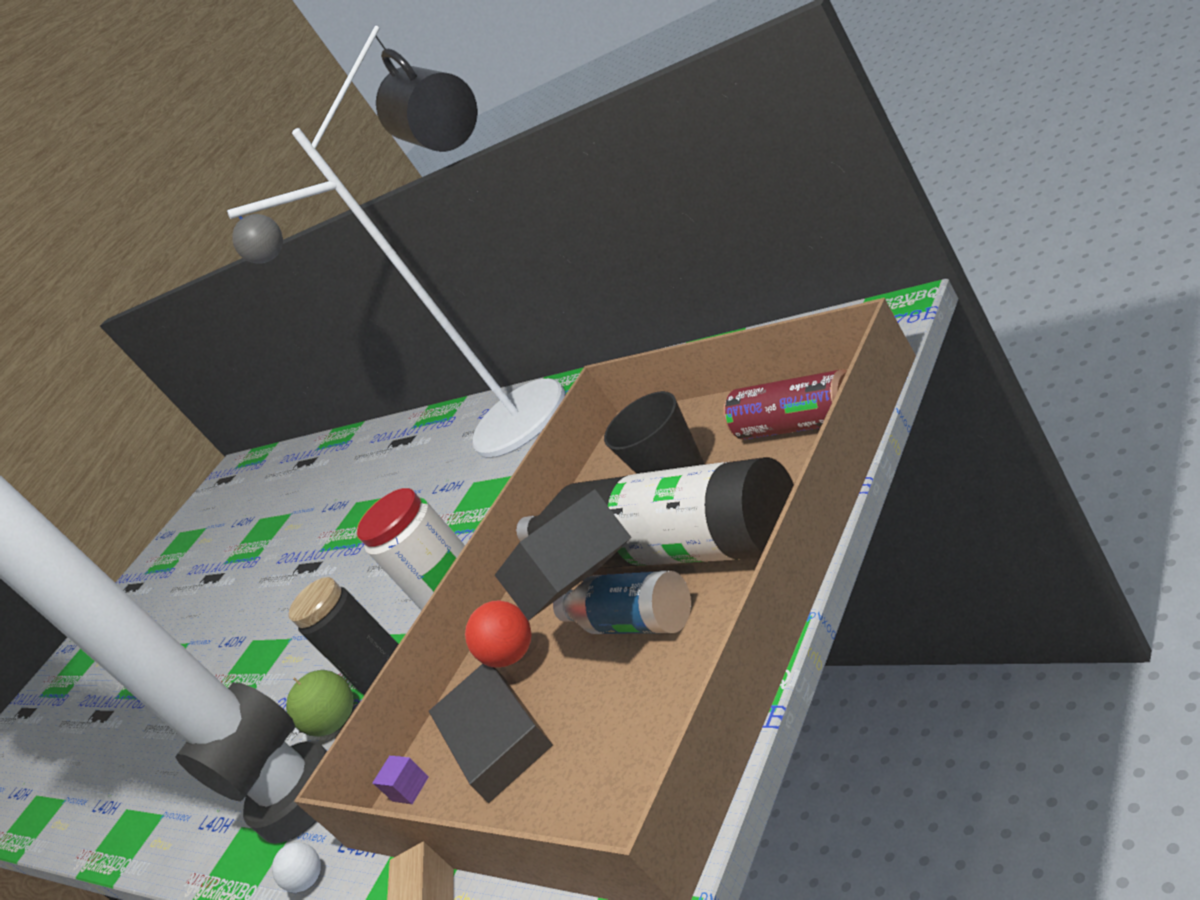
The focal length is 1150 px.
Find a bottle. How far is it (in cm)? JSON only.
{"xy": [627, 603], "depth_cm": 101.8}
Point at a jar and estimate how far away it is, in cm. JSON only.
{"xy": [342, 631], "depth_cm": 119.0}
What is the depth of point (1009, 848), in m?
1.427
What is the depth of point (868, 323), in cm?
113.9
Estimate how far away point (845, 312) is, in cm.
114.2
